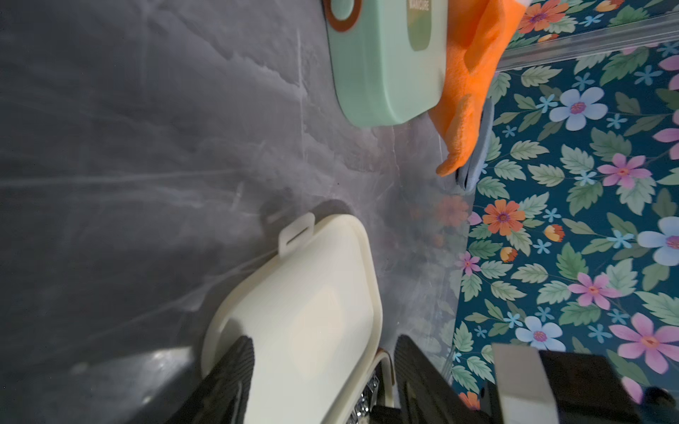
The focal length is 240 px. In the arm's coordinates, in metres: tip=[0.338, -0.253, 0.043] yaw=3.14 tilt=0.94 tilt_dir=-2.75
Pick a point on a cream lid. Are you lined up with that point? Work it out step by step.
Cream lid: pixel (305, 294)
Spot straight below the gripper: (282, 320)
Offset right in the image ≈ 0.016 m
Offset up in the image ≈ 0.007 m
Image right, in the arm's axes = (cos(yaw), sin(yaw)) = (cos(3.14), sin(3.14)) = (-1.000, 0.002)
Image up, in the arm's axes = (-sin(yaw), cos(yaw)) = (-0.002, -1.000)
Move = offset right × image right + offset up × image up = 0.016 × (-1.000, 0.002) + 0.007 × (-0.002, -1.000) = (-0.016, -0.007) m
Target = tip + move = (0.338, -0.253) + (-0.016, -0.007) = (0.322, -0.260) m
Distance to move = √((-0.016)² + (-0.007)²) = 0.017 m
Lined up (within 0.02 m)? 0.017 < 0.02, so yes
